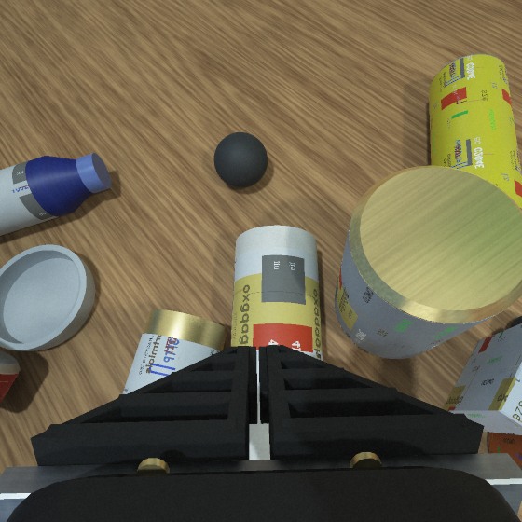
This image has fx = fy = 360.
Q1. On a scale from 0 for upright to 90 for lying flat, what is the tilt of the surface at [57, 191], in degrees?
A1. 30

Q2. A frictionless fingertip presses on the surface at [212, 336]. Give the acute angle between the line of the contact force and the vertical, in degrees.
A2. 59

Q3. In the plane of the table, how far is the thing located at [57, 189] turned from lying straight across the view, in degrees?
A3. 16

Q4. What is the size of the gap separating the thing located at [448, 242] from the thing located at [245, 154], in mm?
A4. 97

